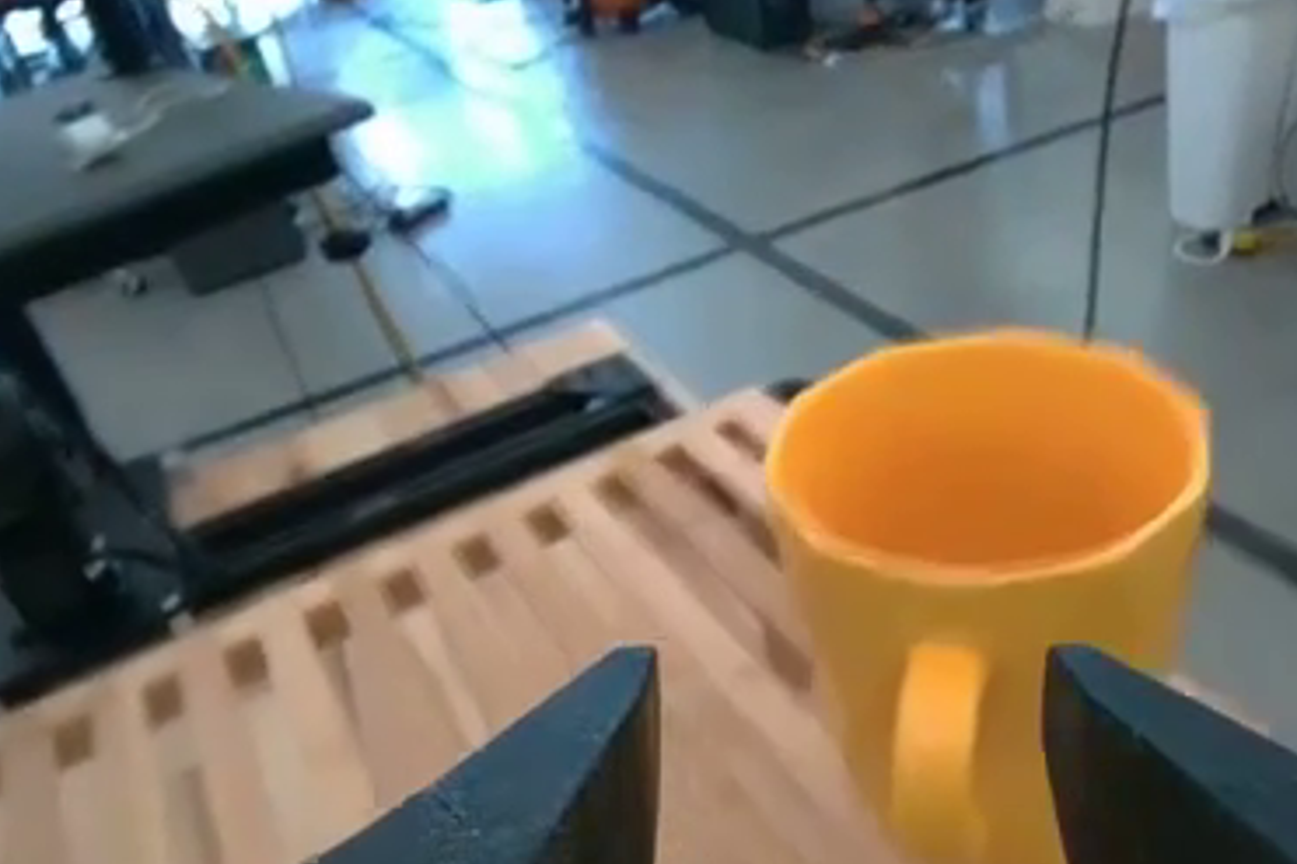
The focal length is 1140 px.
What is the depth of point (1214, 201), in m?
2.731
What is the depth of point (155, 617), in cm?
65.0
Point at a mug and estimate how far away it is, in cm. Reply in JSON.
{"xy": [987, 466], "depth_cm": 26.3}
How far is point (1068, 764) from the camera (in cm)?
9.9
